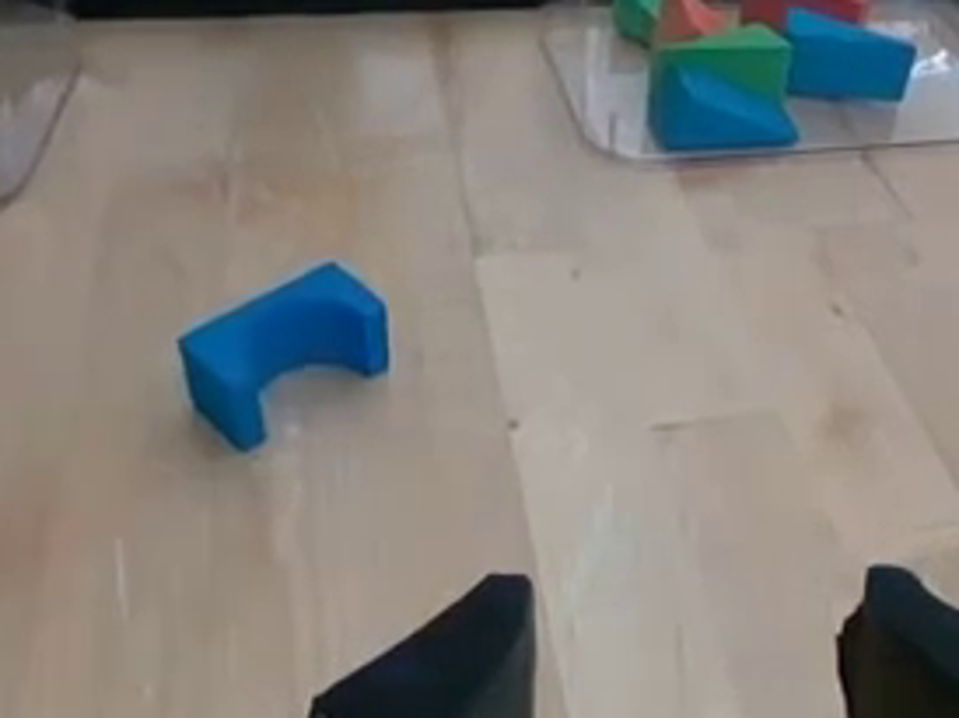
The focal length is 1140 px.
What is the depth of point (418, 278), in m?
0.428
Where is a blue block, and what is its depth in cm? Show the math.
Location: (316, 323)
Edges: (193, 403), (384, 307)
Size in pixels = √((384 − 193)² + (403 − 307)²) = 214 px
Real size ≈ 6.7 cm
Depth = focal length × real size / size in pixels = 1140 × 6.7 / 214 = 35.7 cm
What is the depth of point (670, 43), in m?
0.497
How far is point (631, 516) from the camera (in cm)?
35.1
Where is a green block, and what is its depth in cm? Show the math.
Location: (743, 57)
Edges: (658, 47), (790, 65)
Size in pixels = √((790 − 658)² + (65 − 47)²) = 133 px
Real size ≈ 6.2 cm
Depth = focal length × real size / size in pixels = 1140 × 6.2 / 133 = 53.1 cm
